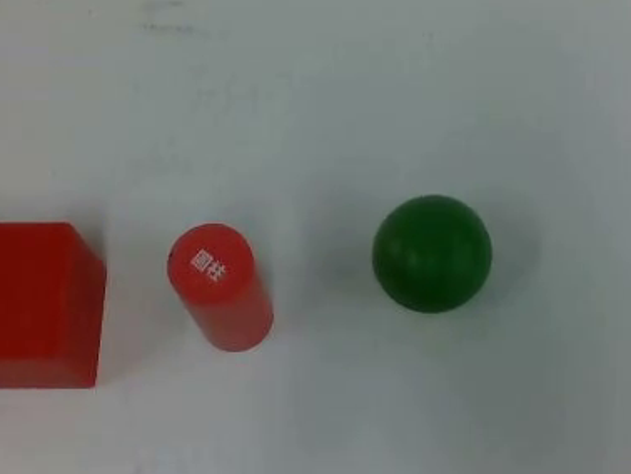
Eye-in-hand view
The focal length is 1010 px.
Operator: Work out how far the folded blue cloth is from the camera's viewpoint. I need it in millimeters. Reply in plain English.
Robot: This photo doesn't show any folded blue cloth.
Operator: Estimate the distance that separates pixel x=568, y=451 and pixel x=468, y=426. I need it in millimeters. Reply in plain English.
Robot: Straight line: 38 millimeters.
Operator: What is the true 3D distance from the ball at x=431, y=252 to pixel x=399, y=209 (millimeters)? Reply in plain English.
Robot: Estimated: 23 millimeters.
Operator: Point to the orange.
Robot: The camera can't see the orange from here.
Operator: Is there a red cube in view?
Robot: yes
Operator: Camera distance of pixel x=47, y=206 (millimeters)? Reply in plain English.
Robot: Maybe 422 millimeters.
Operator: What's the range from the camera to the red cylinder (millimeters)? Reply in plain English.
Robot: 339 millimeters or so.
